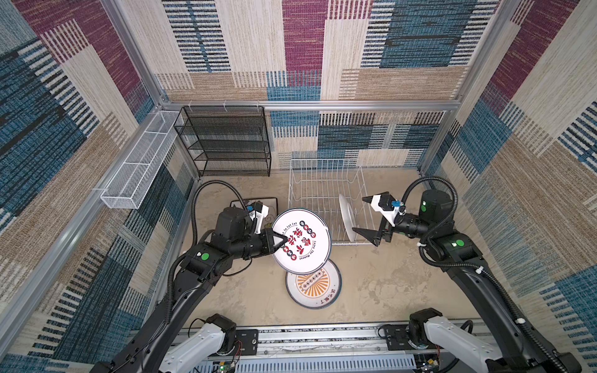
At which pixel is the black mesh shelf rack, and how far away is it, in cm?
(222, 141), 111.7 cm
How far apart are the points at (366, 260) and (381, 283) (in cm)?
9.7
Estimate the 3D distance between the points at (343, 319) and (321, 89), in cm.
84.9
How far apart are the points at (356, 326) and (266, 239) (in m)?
0.46
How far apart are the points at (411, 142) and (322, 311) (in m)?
0.87
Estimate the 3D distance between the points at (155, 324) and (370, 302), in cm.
66.3
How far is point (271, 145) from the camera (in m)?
1.15
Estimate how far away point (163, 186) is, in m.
0.98
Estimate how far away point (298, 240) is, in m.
0.71
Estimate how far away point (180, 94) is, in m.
0.93
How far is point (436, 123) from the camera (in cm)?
106.8
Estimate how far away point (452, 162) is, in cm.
103.6
